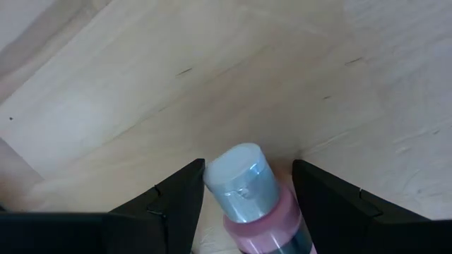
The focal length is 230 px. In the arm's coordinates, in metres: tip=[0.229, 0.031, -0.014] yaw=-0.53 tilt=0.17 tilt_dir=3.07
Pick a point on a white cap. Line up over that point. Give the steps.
White cap: pixel (241, 183)
Spot straight below the gripper: (249, 169)
Gap right in the image ~ -0.001 m
Gap up in the image ~ 0.010 m (measured parallel to the ground, though from here the point appears below the landing spot)
Image right, in the arm's axes = (cos(yaw), sin(yaw)) = (cos(-0.53), sin(-0.53)) = (0.863, -0.506)
Image up, in the arm's axes = (-sin(yaw), cos(yaw)) = (0.506, 0.863)
Move = gap right * image right + gap up * image up = -0.001 * (0.863, -0.506) + 0.010 * (0.506, 0.863) = (0.004, 0.009) m
New position = tip + move = (0.229, 0.031) + (0.004, 0.009) = (0.233, 0.040) m
Distance to move = sqrt(0.004**2 + 0.009**2) = 0.010 m
Lined up before moving (within 0.02 m)? 0.010 < 0.02, so yes
